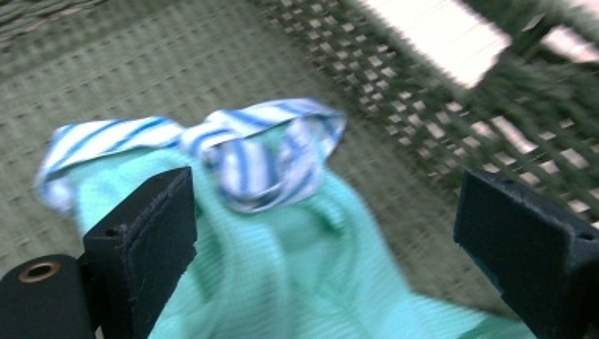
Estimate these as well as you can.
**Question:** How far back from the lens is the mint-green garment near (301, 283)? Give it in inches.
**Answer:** 6.2 inches

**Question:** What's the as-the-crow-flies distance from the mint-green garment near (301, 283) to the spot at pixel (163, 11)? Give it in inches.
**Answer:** 8.3 inches

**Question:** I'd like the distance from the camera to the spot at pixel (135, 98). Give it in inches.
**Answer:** 8.3 inches

